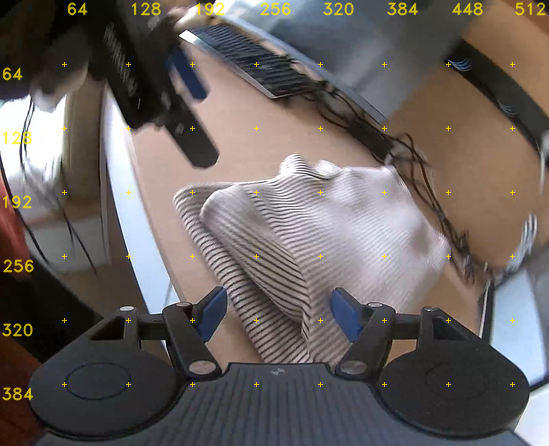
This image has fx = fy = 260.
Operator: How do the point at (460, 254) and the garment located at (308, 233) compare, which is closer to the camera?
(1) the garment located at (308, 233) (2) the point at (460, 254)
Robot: (1) the garment located at (308, 233)
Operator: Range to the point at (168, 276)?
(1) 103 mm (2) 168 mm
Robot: (2) 168 mm
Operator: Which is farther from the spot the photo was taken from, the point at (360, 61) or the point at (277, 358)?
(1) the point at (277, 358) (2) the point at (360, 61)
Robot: (2) the point at (360, 61)
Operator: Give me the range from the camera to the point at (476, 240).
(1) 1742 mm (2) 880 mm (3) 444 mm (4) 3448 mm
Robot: (3) 444 mm
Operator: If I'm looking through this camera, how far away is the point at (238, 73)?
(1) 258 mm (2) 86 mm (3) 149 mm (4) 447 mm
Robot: (4) 447 mm
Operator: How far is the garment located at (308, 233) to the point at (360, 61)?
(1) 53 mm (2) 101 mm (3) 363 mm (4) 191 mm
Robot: (3) 363 mm
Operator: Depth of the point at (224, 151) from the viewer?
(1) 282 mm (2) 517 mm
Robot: (1) 282 mm
